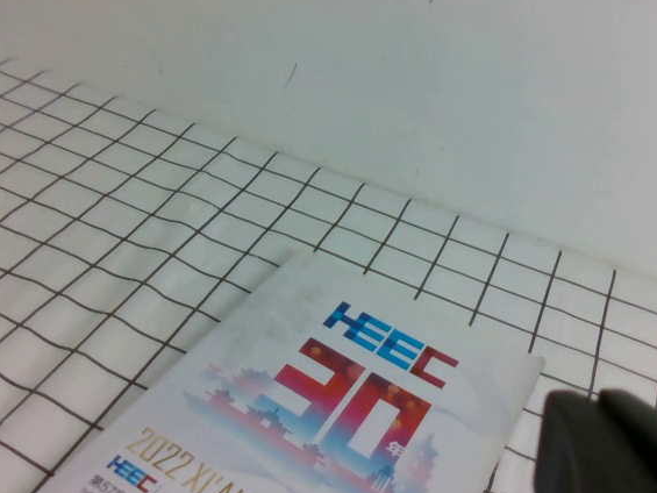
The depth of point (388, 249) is 63 centimeters.
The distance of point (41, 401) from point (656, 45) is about 49 centimeters.
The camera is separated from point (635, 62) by 53 centimeters.
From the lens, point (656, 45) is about 52 centimeters away.
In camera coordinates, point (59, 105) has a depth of 73 centimeters.
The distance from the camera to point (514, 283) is 61 centimeters.
